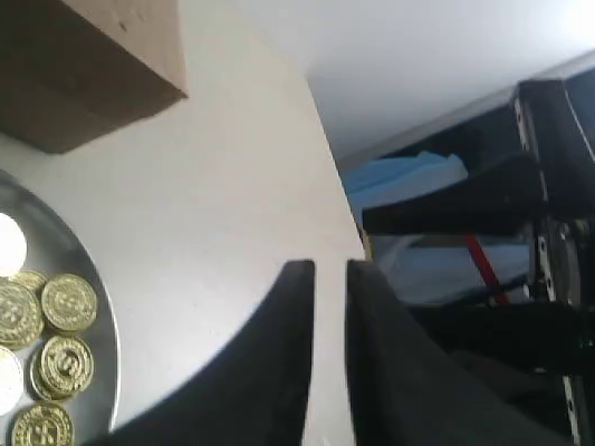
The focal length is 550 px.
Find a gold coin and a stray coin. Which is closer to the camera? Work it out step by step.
Gold coin: pixel (68, 296), depth ≈ 33.1 cm
Stray coin: pixel (11, 317), depth ≈ 29.7 cm
Compare the depths: 29.7 < 33.1
Closer: stray coin
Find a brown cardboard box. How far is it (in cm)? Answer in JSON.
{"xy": [78, 45], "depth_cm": 29.9}
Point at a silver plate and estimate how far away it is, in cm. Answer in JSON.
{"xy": [56, 251], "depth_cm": 33.7}
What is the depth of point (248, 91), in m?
0.787
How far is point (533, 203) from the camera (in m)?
0.209
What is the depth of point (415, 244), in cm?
223.5
